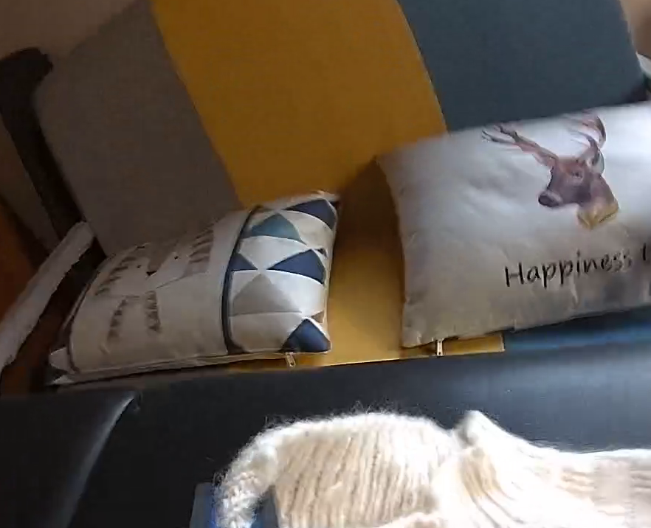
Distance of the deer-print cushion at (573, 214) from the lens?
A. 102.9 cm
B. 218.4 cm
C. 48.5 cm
C.
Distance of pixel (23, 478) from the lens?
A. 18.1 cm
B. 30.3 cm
B.
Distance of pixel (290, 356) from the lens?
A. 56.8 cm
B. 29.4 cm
A.
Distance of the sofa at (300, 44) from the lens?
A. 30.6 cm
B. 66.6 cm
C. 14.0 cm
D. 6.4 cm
B.
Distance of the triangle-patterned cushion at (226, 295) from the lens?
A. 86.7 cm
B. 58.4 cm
B.
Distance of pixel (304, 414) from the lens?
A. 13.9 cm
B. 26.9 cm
B.
